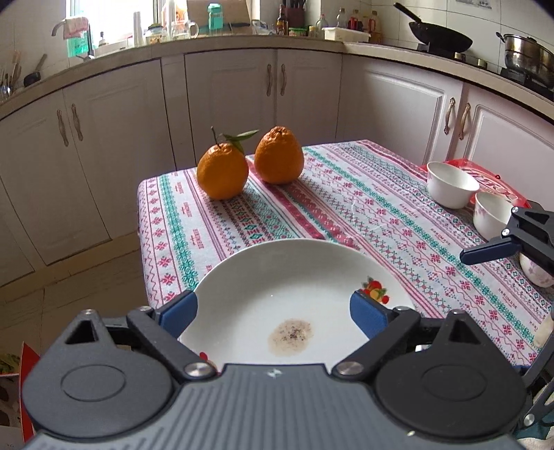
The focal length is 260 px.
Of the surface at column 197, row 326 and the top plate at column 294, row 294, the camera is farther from the top plate at column 294, row 294.
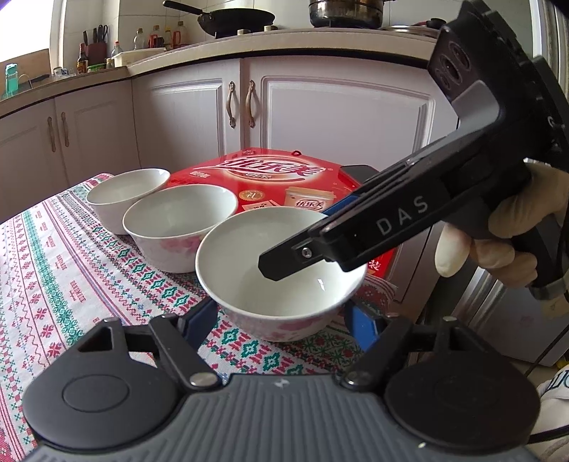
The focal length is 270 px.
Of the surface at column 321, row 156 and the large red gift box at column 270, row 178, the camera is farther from the surface at column 321, row 156.
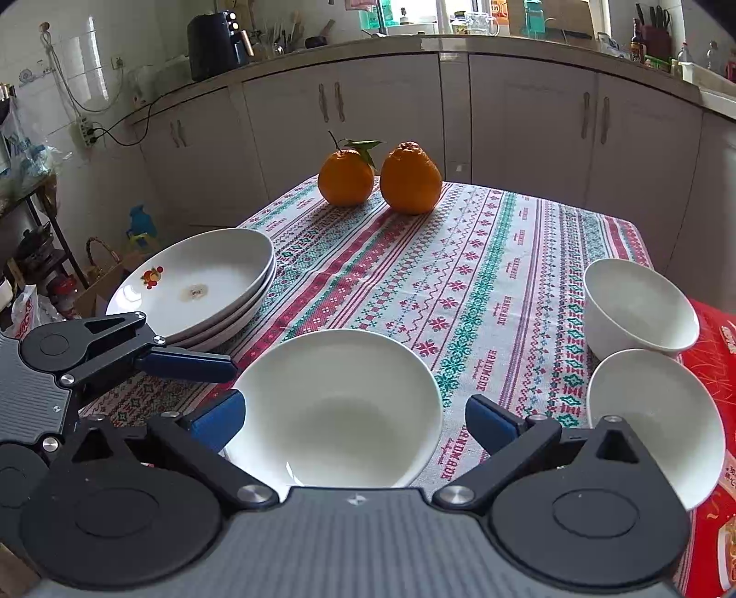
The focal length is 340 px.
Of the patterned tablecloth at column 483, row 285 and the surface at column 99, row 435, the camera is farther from the patterned tablecloth at column 483, row 285.
